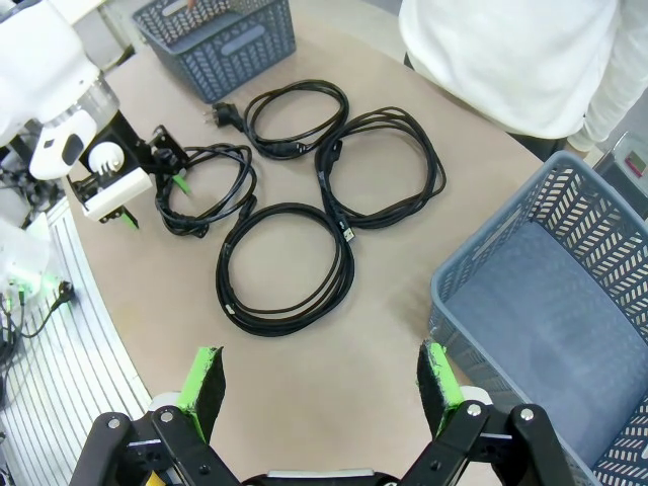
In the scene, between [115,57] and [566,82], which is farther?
[115,57]

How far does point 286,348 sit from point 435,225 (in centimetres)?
23.0

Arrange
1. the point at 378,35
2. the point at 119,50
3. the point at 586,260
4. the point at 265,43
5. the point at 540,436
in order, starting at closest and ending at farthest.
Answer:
the point at 540,436 < the point at 586,260 < the point at 265,43 < the point at 119,50 < the point at 378,35

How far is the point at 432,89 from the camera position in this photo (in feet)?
1.711

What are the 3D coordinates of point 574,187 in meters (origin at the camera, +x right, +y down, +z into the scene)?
(0.265, -0.067, 0.320)

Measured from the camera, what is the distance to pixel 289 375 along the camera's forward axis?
15.21 inches

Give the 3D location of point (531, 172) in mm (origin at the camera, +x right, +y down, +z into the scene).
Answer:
(285, -108, 441)

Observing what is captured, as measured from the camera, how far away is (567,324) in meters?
0.353

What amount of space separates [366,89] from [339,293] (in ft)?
1.103

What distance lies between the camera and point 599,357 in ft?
1.078

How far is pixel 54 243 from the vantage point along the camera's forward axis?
0.700m

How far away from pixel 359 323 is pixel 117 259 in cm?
35.9

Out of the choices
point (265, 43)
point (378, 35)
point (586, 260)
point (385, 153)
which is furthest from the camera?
point (378, 35)

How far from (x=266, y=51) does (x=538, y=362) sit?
0.617 metres

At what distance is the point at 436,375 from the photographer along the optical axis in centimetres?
11.6

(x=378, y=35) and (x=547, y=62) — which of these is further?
(x=378, y=35)

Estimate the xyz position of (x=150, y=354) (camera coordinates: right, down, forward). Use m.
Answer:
(-0.221, 0.132, 0.417)

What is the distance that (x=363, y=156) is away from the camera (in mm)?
486

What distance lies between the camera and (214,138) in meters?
0.543

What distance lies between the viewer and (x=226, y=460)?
35.6 cm

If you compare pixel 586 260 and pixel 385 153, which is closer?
pixel 586 260

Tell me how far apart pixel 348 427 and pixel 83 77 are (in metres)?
0.452

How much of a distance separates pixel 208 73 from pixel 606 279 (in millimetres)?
638
